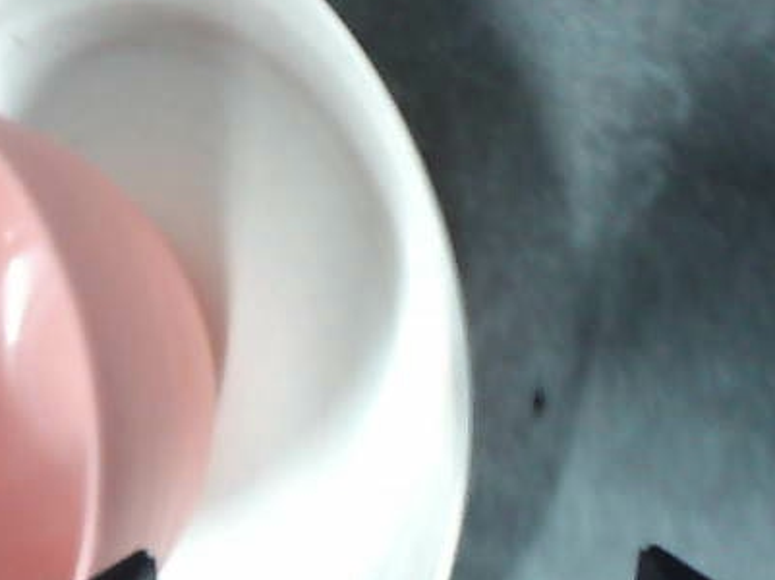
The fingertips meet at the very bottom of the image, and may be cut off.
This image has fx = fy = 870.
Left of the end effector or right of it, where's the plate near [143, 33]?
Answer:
left
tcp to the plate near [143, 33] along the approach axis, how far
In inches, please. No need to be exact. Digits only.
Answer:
4
